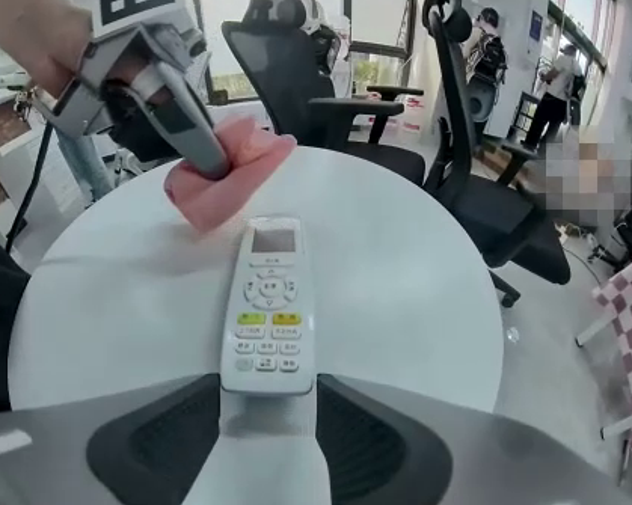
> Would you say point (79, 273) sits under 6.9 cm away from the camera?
No
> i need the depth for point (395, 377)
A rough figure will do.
About 13 cm
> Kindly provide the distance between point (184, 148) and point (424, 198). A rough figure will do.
About 27 cm
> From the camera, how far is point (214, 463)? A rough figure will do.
About 8 cm
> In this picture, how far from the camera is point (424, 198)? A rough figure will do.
About 28 cm
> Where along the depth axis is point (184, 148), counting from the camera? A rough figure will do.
About 14 cm
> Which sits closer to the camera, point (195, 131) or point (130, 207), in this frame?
Point (195, 131)
